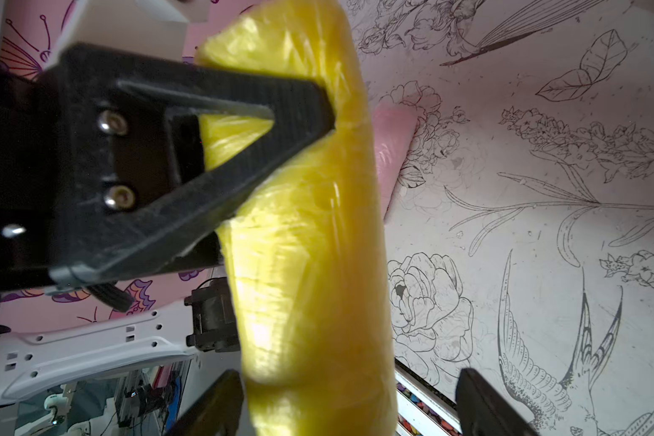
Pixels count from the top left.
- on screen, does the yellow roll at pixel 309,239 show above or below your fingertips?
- The yellow roll at pixel 309,239 appears above the fingertips in the shot.
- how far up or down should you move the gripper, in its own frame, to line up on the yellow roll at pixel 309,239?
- The up/down offset of the yellow roll at pixel 309,239 from the tool axis, in the end effector's frame, is 46 millimeters up.
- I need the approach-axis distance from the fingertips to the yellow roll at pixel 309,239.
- The approach depth from the fingertips to the yellow roll at pixel 309,239 is about 11 millimeters.
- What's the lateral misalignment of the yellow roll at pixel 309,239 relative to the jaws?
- The left/right displacement of the yellow roll at pixel 309,239 relative to the tool tip is 12 millimeters to the left.
